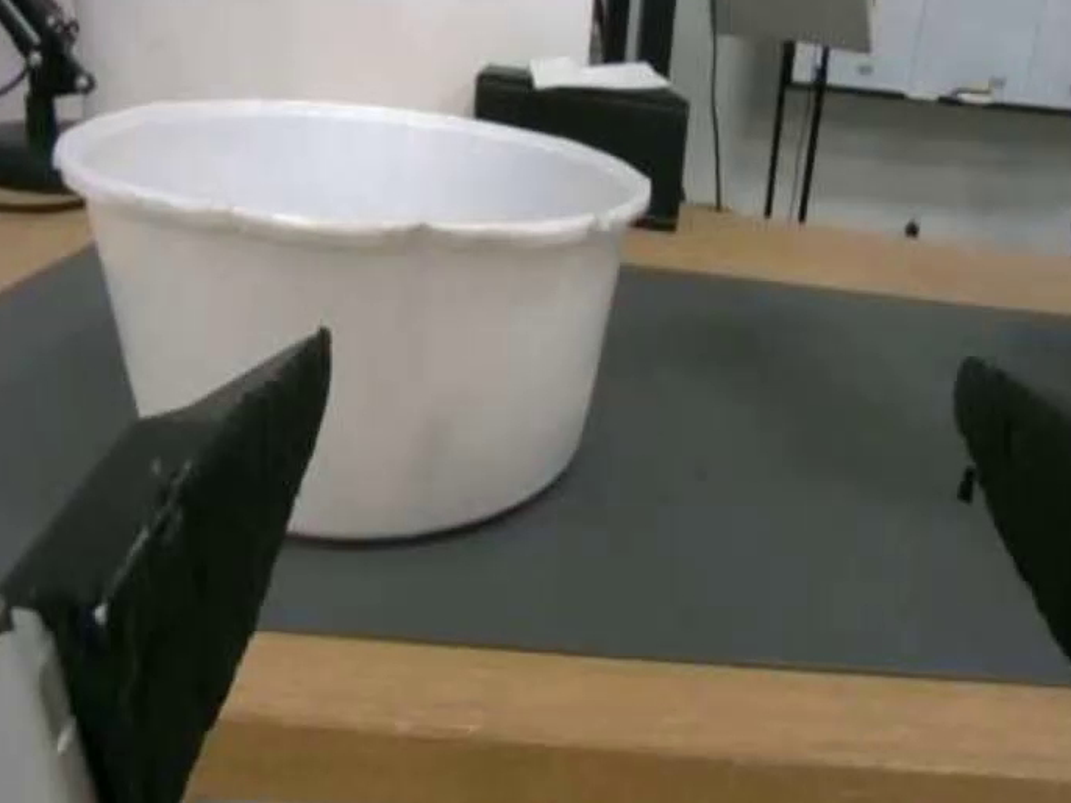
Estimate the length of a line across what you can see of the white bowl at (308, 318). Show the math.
Physical size: about 17.6 cm
Edge pixels: (111, 302), (601, 343)
Size in pixels = sqrt((601 - 111)^2 + (343 - 302)^2) = 492 px
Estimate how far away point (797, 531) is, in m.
0.319
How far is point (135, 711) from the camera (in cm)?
7.3
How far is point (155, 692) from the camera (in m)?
0.077
